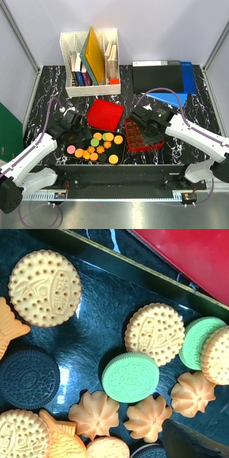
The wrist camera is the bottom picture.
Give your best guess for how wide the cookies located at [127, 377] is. My estimate is 4.4 centimetres.
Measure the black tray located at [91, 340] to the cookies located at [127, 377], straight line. ~3.9 centimetres
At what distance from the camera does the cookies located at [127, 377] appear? It's about 21.4 centimetres away.
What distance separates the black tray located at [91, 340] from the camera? It's roughly 21.6 centimetres from the lens.
